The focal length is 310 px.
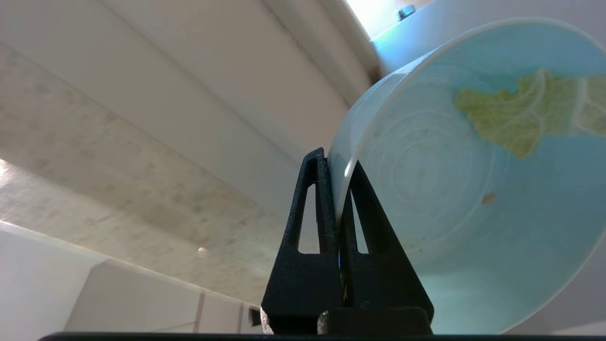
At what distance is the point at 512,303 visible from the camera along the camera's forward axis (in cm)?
16.8

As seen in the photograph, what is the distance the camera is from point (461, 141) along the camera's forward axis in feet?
0.584

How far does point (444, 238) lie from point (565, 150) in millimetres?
82

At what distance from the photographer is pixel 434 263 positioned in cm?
19.6

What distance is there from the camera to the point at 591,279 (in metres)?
0.273

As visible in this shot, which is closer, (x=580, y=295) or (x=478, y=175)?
(x=478, y=175)

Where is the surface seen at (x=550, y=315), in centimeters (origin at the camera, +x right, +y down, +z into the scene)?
(22.4, 12.6, 27.6)

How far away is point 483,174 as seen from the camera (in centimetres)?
18.9

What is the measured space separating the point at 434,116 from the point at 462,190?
0.182 ft

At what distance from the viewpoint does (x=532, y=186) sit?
0.597 feet

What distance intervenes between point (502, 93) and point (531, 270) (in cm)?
10.1

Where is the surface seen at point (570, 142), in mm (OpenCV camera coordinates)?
(141, -18, 162)

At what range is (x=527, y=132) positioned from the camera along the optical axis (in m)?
0.169

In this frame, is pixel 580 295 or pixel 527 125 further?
pixel 580 295

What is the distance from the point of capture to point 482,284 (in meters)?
0.181

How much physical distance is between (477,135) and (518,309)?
9.7cm

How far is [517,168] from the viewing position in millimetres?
183

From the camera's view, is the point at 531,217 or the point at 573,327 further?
the point at 573,327

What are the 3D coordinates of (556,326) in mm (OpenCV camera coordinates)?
(223, 134, 270)

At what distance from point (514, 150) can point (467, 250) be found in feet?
0.219

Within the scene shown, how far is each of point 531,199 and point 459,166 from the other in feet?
0.154
